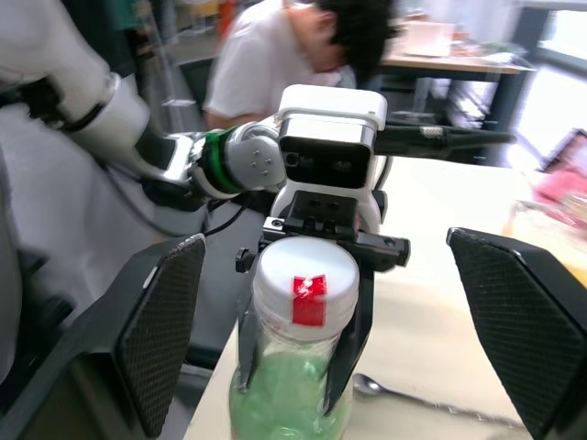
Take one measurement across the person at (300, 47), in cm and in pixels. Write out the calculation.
Actual span ≈ 45.3 cm
Edges: (210, 76), (390, 20)
Span in pixels = sqrt((390 - 210)^2 + (76 - 20)^2) = 189 px
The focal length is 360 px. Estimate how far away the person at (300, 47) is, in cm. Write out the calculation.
Distance from the camera = focal length * actual span / span in pixels = 360 * 45.3 / 189 = 86.3 cm
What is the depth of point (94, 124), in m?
0.282
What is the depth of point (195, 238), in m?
0.094
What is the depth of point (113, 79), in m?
0.292
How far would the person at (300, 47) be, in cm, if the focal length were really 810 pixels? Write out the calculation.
Distance from the camera = focal length * actual span / span in pixels = 810 * 45.3 / 189 = 194.1 cm
